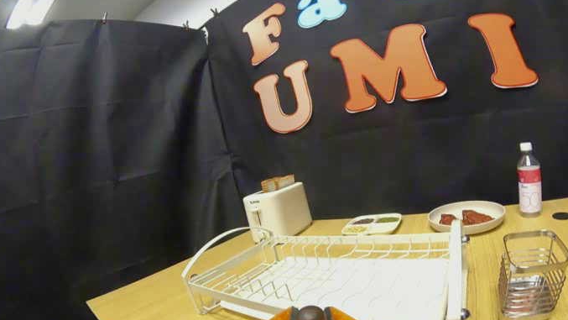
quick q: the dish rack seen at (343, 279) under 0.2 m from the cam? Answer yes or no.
no

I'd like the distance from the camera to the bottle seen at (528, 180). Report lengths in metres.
0.421 m

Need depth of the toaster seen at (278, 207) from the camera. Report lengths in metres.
0.690 m

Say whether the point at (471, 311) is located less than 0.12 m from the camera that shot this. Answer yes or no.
no

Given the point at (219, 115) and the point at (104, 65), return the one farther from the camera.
the point at (219, 115)

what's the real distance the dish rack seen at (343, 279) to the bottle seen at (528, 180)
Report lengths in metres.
0.477 m

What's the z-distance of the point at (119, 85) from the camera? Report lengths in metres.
0.999 m

